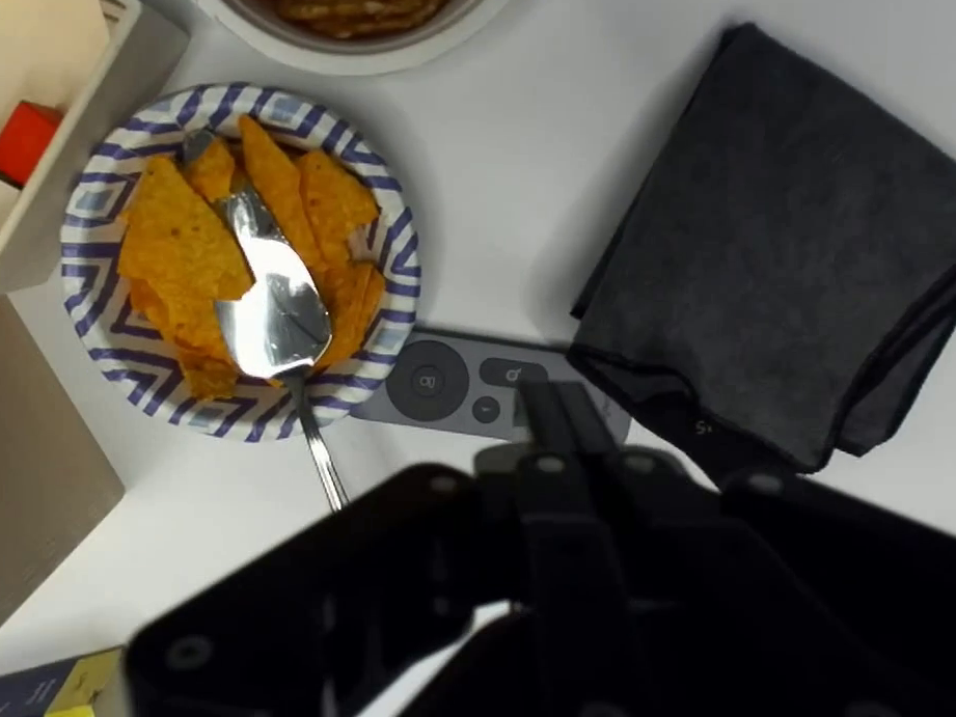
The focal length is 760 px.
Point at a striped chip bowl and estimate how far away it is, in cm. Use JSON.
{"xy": [395, 271], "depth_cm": 31.9}
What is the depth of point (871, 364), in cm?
34.8
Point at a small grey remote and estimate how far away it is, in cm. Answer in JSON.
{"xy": [428, 381], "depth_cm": 35.7}
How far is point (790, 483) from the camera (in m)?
0.119
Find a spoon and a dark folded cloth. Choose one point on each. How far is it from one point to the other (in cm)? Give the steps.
Spoon: pixel (279, 312), depth ≈ 33.0 cm
Dark folded cloth: pixel (788, 240), depth ≈ 33.5 cm
Gap across the image ≈ 22.5 cm
Depth gap = 33.5 - 33.0 = 0.5 cm
Straight-line distance = √(gap across the image² + depth gap²) = √(22.5² + 0.5²) = 22.5 cm
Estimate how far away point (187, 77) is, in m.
0.333
